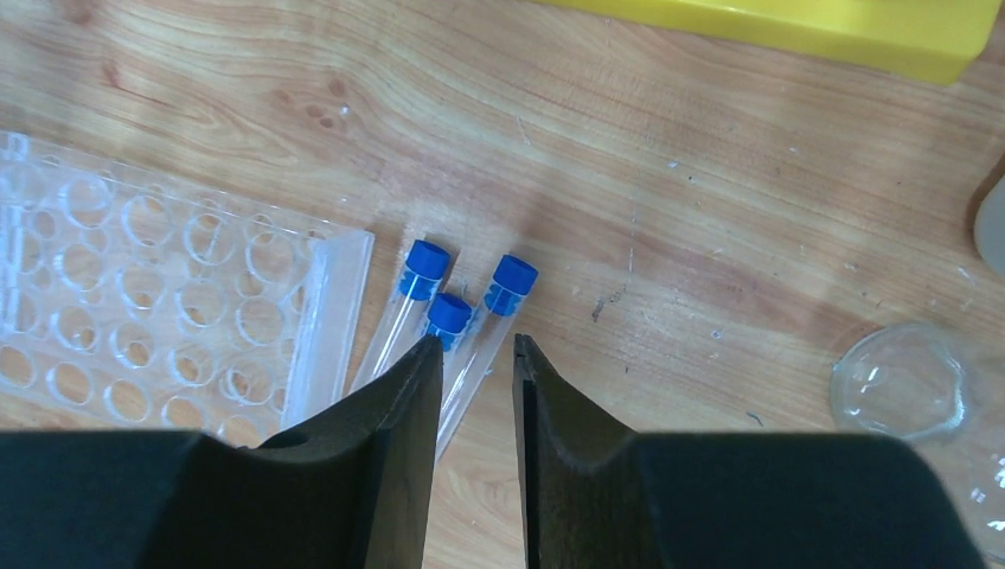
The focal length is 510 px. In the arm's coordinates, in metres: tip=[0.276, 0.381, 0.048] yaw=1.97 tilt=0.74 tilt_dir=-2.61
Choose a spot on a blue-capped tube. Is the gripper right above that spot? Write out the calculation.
Blue-capped tube: at (514, 277)
Spot straight below the gripper: (487, 331)
Gap right in the image: about 0.009 m
Gap up in the image: about 0.019 m
Image right, in the arm's axes = (cos(yaw), sin(yaw)) = (cos(1.97), sin(1.97)) = (-0.389, 0.921)
Image up, in the arm's axes = (-sin(yaw), cos(yaw)) = (-0.921, -0.389)
Move = gap right * image right + gap up * image up = 0.009 * (-0.389, 0.921) + 0.019 * (-0.921, -0.389) = (-0.021, 0.001) m
New position = tip + move = (0.276, 0.381) + (-0.021, 0.001) = (0.255, 0.382) m
Length of the move = sqrt((-0.021)^2 + 0.001^2) = 0.021 m
Lined up (within 0.02 m)? 0.021 >= 0.02, so no
